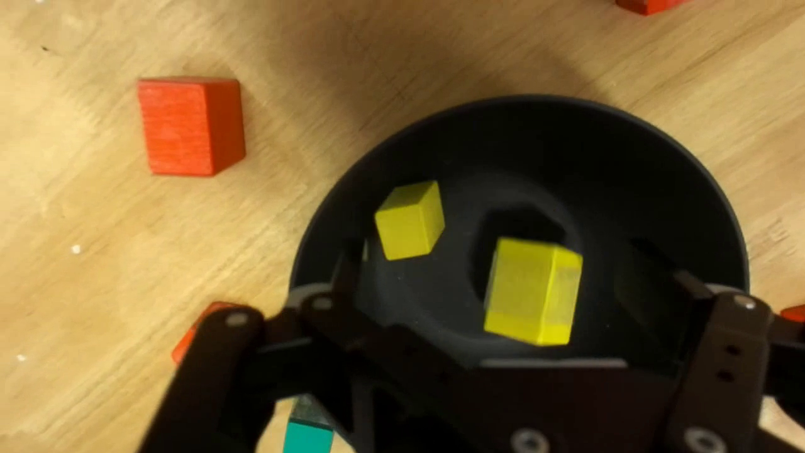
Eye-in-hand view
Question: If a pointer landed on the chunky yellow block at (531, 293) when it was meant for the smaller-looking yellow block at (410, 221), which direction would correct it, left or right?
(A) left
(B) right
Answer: (A) left

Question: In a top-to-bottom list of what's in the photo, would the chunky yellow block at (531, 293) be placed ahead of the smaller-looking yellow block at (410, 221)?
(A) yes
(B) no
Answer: (B) no

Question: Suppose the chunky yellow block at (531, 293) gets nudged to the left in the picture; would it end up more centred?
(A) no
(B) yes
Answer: (B) yes

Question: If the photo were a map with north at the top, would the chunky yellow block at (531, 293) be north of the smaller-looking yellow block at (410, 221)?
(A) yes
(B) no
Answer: (B) no

